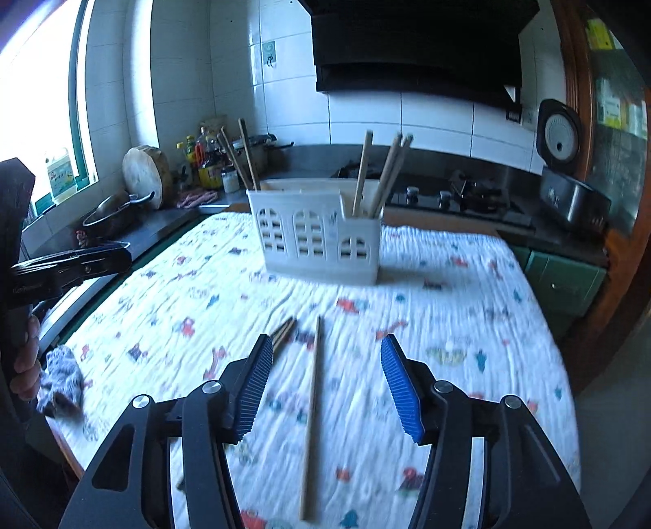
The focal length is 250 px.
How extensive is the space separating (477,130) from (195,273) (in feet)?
3.850

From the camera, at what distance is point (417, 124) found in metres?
0.895

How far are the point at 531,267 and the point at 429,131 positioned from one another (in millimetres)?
712

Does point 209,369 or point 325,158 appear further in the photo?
point 325,158

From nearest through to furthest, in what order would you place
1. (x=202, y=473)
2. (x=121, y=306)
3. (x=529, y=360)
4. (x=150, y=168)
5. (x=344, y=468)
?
1. (x=202, y=473)
2. (x=344, y=468)
3. (x=529, y=360)
4. (x=121, y=306)
5. (x=150, y=168)

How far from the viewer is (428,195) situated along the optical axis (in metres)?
0.763

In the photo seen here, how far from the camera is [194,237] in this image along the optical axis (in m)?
0.567

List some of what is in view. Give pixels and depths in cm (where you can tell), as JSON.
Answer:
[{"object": "white utensil caddy", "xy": [322, 240], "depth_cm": 34.4}, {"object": "single pale chopstick", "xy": [311, 407], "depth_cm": 21.7}, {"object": "gas hob", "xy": [456, 195]}, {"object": "rice cooker", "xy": [570, 179]}, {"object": "round chopping block", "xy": [143, 175], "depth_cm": 75.7}, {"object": "grey rag", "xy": [61, 379]}]

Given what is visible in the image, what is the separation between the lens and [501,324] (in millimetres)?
284

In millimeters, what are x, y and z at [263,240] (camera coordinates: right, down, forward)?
(-96, -57, 381)

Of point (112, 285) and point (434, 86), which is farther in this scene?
point (434, 86)

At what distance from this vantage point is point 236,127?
1.121 m

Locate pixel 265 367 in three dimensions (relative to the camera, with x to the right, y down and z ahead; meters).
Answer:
(-0.026, 0.040, 0.103)

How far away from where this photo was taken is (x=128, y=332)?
30.4 cm

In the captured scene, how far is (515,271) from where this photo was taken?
0.376 meters

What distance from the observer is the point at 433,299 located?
1.105 ft

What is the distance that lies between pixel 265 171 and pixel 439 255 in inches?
38.34

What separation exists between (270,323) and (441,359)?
21.6 cm
